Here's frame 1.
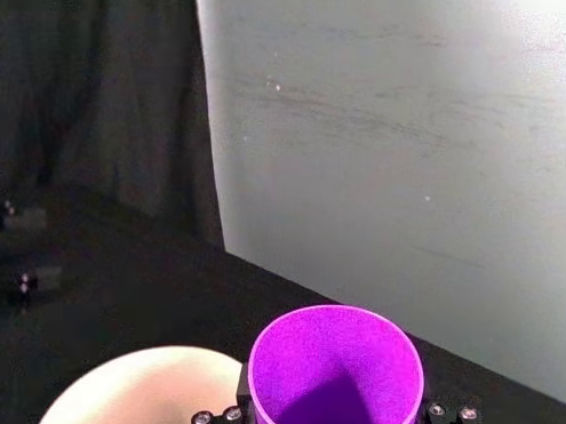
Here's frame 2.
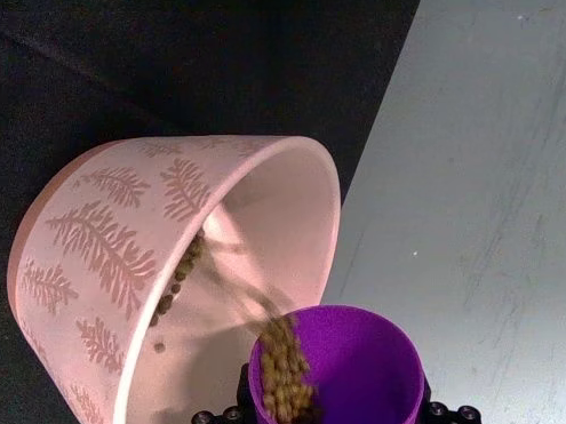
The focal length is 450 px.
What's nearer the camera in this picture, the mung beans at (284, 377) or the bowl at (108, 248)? The bowl.
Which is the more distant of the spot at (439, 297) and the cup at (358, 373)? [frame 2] The spot at (439, 297).
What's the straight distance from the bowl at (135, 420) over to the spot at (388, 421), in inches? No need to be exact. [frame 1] 9 inches.
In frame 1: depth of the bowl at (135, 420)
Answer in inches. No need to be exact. 13 inches.
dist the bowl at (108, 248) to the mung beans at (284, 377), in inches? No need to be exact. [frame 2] 3 inches.
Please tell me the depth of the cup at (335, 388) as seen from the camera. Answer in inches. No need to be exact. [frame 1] 6 inches.
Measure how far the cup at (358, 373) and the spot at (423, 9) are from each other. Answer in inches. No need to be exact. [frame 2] 29 inches.
